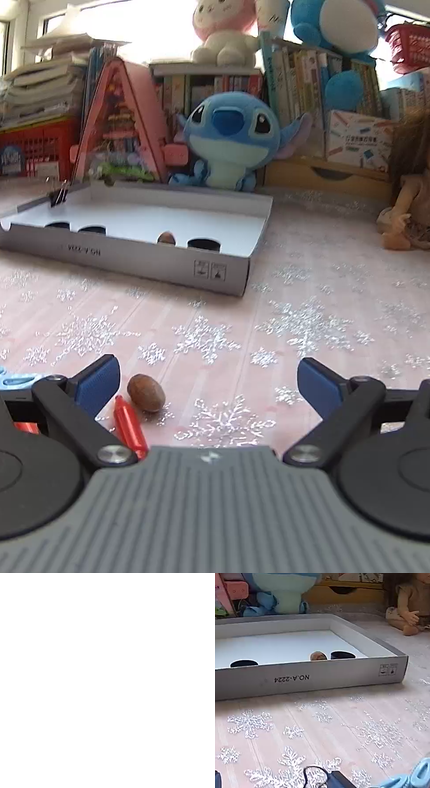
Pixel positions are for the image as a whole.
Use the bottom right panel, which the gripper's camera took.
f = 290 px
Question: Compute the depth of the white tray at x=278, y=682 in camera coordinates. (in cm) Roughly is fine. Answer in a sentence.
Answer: From where the picture was taken, the white tray at x=278, y=682 is about 29 cm away.

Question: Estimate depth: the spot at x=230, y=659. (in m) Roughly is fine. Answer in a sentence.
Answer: Relative to the camera, the spot at x=230, y=659 sits at a depth of 0.38 m.

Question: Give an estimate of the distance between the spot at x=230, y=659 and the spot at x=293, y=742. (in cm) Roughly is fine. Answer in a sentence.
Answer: The spot at x=293, y=742 lies at a distance from the spot at x=230, y=659 of about 20 cm.

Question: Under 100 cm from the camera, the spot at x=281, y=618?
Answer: Yes

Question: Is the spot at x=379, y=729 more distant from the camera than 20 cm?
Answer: Yes

